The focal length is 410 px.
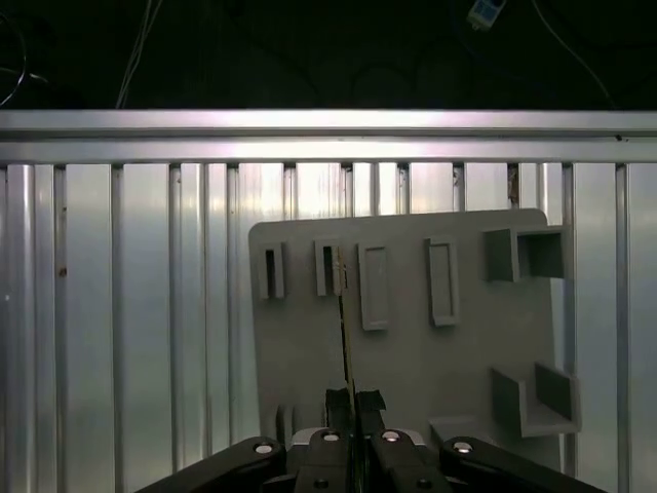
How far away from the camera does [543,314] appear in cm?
28.1

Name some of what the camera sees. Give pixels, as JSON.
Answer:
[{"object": "ram", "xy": [341, 328]}]

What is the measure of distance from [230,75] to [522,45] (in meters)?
0.820

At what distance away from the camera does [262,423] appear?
27.0 cm

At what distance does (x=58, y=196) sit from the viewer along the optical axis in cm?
28.4

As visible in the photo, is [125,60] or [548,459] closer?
[548,459]

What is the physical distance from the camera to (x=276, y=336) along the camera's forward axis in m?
0.274

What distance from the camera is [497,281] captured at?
0.918ft

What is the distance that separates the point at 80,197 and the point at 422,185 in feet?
0.786

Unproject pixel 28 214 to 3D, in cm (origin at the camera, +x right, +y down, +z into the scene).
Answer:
(-20.9, -2.6, 28.0)

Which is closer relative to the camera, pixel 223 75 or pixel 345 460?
pixel 345 460

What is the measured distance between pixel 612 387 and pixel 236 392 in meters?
0.269

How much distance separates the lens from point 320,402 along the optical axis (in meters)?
0.275

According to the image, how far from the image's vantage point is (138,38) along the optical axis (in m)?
1.102

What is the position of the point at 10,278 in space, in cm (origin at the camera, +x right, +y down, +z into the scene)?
(-22.1, 1.9, 27.9)

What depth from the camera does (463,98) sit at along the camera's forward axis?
3.697ft

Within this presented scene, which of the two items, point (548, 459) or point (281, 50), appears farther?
point (281, 50)

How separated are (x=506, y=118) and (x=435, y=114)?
0.051 m
